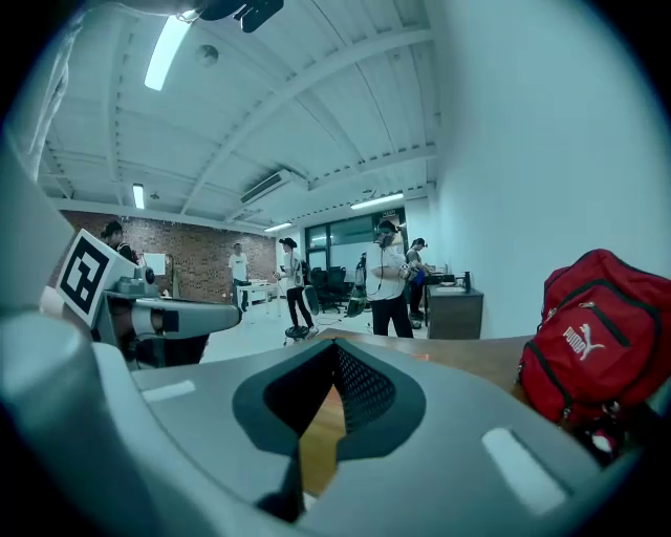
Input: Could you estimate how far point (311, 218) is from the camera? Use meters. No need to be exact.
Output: 4.9 meters
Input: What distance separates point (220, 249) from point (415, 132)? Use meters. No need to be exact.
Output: 5.6 meters
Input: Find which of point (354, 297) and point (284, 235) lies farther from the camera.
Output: point (284, 235)
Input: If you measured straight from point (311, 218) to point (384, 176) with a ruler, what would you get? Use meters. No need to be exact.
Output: 2.7 meters
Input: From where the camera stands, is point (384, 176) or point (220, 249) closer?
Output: point (384, 176)
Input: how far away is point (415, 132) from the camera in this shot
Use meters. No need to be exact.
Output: 1.8 meters
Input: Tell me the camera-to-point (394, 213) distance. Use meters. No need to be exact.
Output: 4.0 meters
